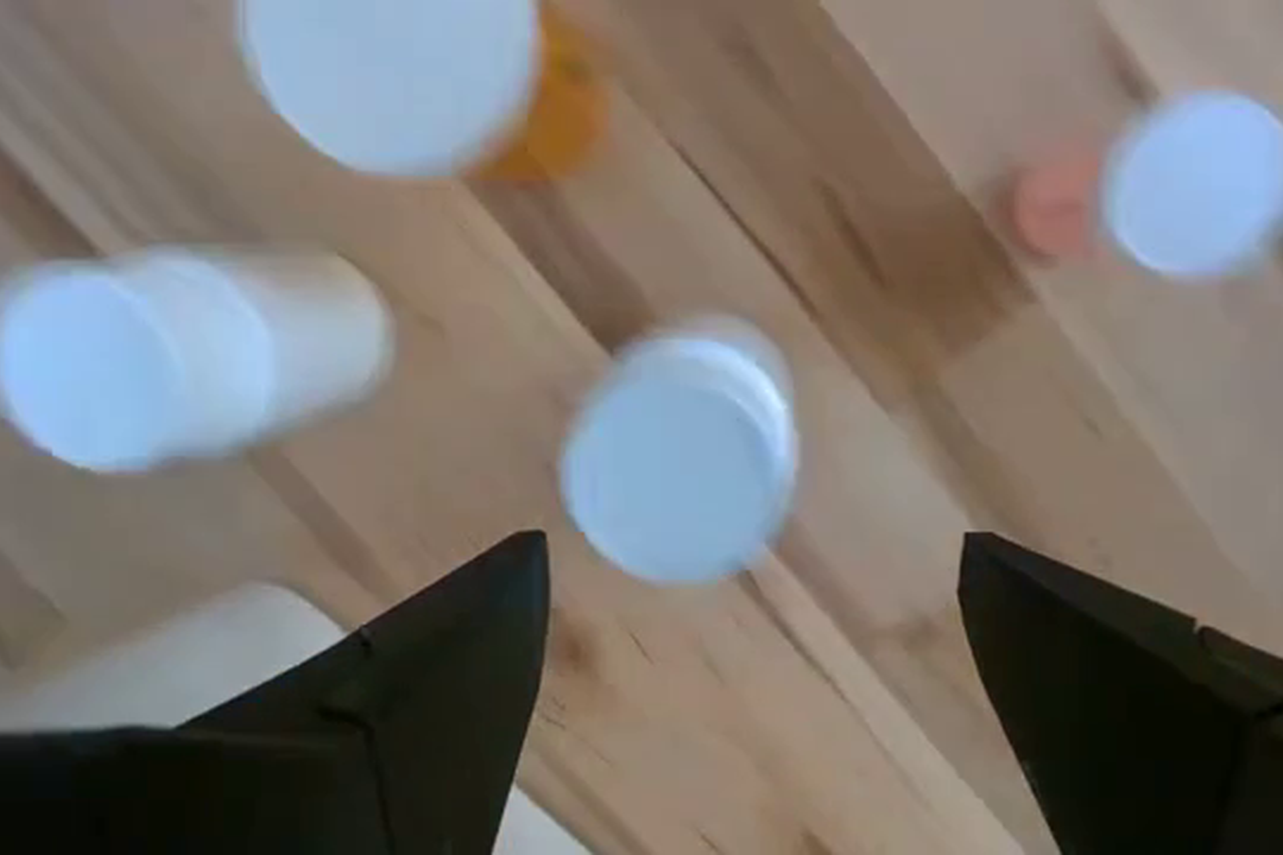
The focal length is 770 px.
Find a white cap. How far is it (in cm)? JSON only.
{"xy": [1205, 165], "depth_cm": 11.2}
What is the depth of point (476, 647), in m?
0.078
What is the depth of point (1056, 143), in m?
0.168
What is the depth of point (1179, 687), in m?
0.065
